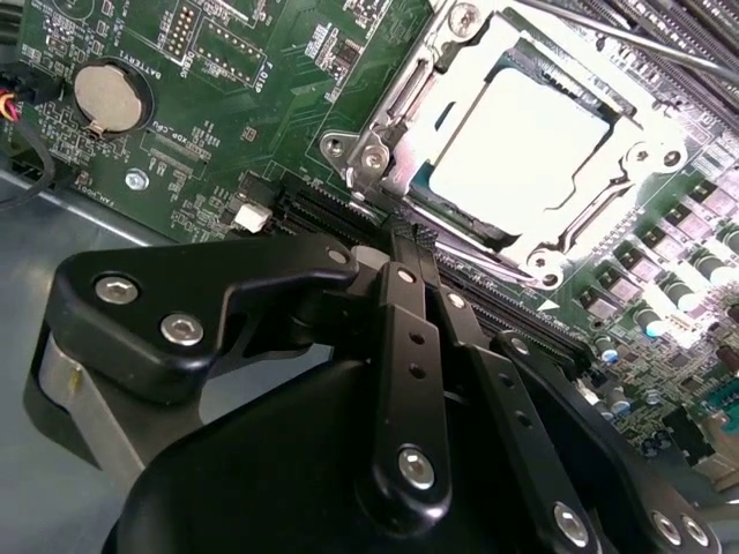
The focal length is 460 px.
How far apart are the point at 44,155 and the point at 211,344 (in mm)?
111

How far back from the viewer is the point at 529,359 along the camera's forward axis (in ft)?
0.364

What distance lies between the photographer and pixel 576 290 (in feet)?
0.575

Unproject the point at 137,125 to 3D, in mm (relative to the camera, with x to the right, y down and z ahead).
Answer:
(-72, -47, 143)

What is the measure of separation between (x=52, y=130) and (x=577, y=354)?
8.21 inches

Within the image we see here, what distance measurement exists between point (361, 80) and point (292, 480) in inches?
4.57

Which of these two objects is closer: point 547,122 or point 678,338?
point 547,122

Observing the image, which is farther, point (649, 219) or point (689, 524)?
point (649, 219)

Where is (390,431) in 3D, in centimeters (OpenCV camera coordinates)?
(0.3, 2.3, 6.6)

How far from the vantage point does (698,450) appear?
192 millimetres

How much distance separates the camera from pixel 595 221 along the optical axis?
0.506ft

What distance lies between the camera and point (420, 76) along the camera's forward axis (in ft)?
0.431

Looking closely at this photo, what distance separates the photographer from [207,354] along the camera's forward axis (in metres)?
0.070

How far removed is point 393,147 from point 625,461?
4.06 inches

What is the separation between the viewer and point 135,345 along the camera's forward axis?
65 mm

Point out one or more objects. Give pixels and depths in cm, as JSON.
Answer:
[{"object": "coin battery", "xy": [113, 95], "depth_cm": 13.7}, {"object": "thin metal rod", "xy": [647, 40], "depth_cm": 12.8}, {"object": "silvery cpu cover", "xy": [398, 122], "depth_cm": 13.9}]

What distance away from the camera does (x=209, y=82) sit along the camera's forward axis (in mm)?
140

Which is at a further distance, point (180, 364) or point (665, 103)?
point (665, 103)
